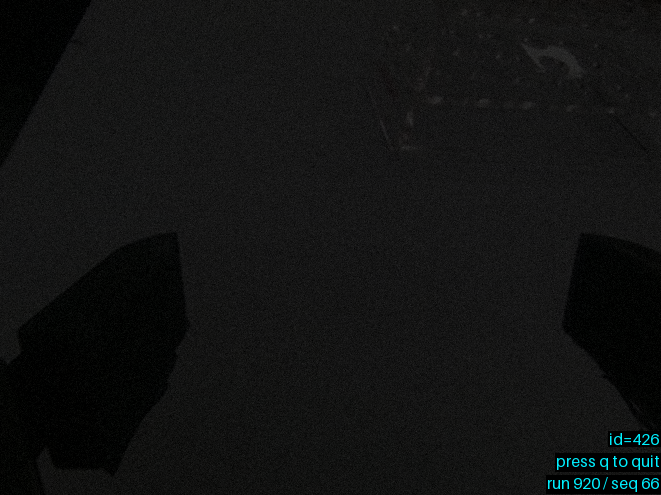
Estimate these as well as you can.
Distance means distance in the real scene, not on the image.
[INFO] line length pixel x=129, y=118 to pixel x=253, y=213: 8.2 centimeters.
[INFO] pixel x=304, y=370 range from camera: 13.5 centimeters.
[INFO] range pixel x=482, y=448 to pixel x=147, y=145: 17.3 centimeters.
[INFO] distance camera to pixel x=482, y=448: 12.7 centimeters.
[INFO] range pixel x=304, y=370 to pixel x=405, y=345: 3.4 centimeters.
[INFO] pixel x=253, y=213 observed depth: 17.6 centimeters.
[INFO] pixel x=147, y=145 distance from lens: 19.4 centimeters.
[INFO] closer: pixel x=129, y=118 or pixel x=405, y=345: Pixel x=405, y=345.
